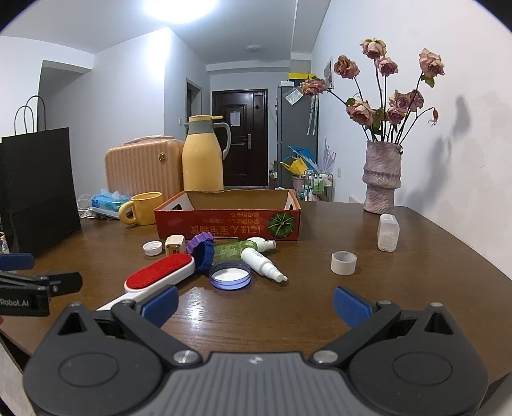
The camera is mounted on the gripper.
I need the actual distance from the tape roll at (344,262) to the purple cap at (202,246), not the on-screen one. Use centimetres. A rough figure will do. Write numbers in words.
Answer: Twenty-four centimetres.
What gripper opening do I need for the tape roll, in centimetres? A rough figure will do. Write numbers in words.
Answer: Four centimetres.
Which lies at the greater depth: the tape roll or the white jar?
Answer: The white jar.
